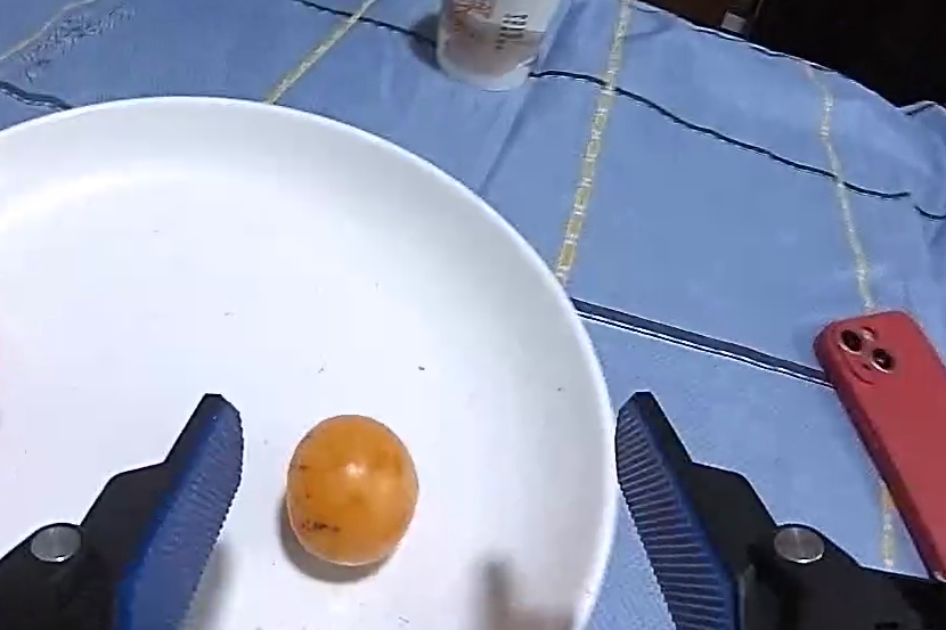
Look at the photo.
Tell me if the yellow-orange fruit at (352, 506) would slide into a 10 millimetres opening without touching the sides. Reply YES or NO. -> NO
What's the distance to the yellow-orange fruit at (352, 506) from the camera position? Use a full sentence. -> Looking through the camera, the yellow-orange fruit at (352, 506) is about 15.2 centimetres away.
